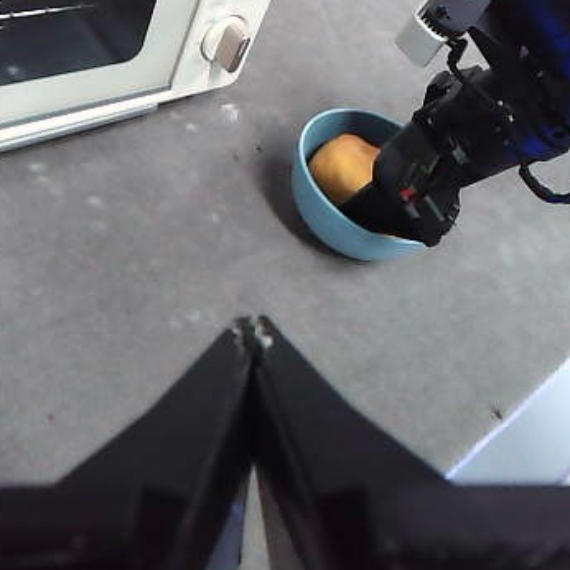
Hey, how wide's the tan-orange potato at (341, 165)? around 2 inches
